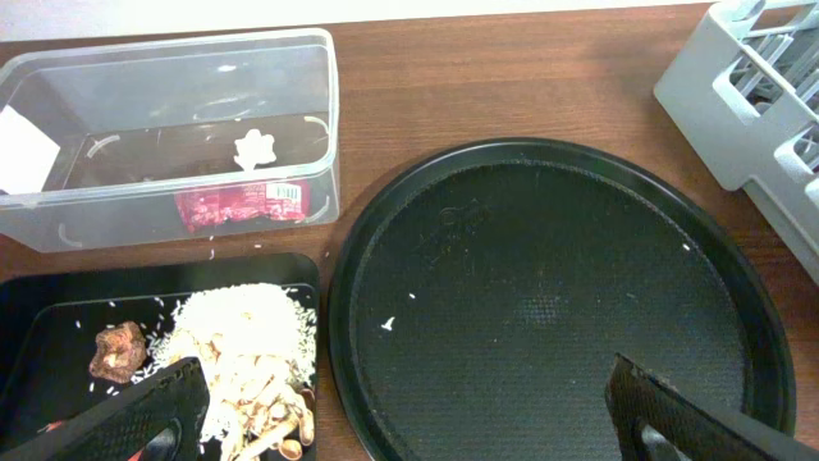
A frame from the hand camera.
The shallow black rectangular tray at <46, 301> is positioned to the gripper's left.
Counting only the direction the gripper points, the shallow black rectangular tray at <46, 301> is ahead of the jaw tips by 8.8 inches.
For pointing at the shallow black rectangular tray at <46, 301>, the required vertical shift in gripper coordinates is down.
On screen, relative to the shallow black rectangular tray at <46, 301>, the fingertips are lower.
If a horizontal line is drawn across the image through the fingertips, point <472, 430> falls below it.
